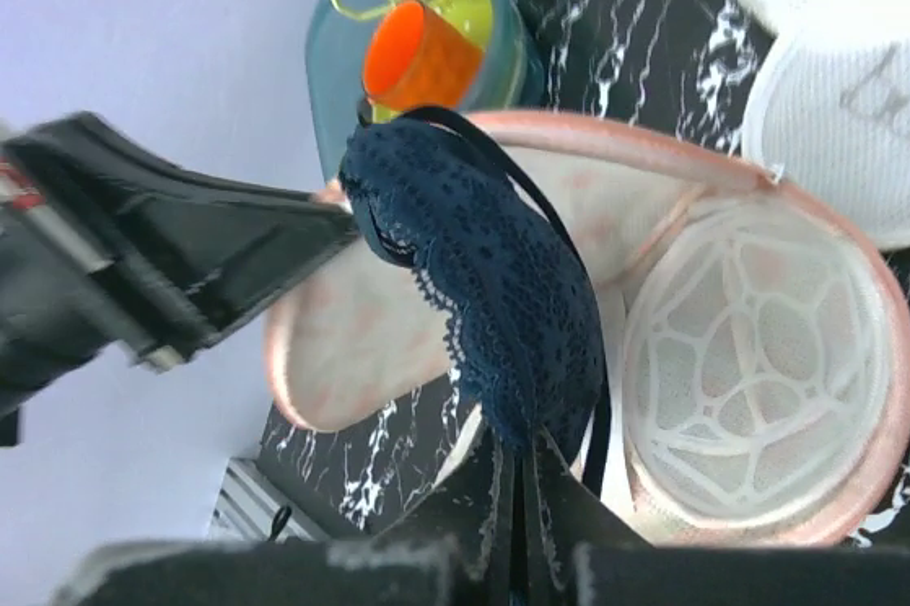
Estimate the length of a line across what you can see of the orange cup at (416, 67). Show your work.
Physical span ≈ 8.5 cm
Opposite edges: (392, 109), (445, 19)
Span in the image = √((445 − 392)² + (109 − 19)²) = 104 px
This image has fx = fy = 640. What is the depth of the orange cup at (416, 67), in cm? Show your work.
Distance = focal length × physical span / span in the image = 640 × 8.5 / 104 = 52.3 cm
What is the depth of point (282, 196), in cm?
27.1
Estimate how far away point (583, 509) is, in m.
0.09
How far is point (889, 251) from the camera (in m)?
0.34
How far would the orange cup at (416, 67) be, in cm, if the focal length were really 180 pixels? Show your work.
Distance = focal length × physical span / span in the image = 180 × 8.5 / 104 = 14.7 cm
